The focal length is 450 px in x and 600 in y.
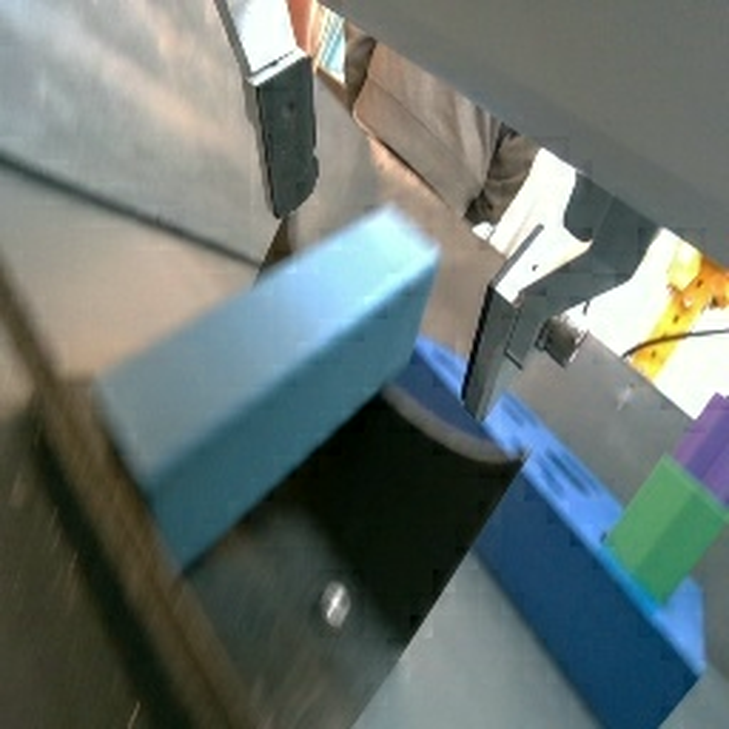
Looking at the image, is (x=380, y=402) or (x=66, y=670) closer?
(x=66, y=670)

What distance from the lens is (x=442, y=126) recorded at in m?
1.064

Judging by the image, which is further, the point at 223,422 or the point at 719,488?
the point at 719,488

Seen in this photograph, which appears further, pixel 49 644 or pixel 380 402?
pixel 380 402

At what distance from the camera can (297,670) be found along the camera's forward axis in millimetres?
123

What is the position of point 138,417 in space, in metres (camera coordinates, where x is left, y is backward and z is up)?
(0.046, -0.093, -0.008)

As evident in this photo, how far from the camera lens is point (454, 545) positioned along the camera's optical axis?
0.150m

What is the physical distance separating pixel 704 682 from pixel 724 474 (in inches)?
8.08

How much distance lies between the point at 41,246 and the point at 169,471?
0.543ft

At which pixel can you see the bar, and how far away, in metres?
[271, 357], 0.108 metres

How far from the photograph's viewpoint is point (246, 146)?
15.87 inches

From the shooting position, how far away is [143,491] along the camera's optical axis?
8.8 cm

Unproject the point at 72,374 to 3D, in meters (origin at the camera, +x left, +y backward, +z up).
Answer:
(0.102, -0.158, -0.003)

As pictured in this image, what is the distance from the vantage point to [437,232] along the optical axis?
61.8cm

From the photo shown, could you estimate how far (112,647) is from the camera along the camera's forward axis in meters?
0.102

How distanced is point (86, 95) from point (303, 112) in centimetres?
18.2

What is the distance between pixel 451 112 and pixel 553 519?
965 millimetres

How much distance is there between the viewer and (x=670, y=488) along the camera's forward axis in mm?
241
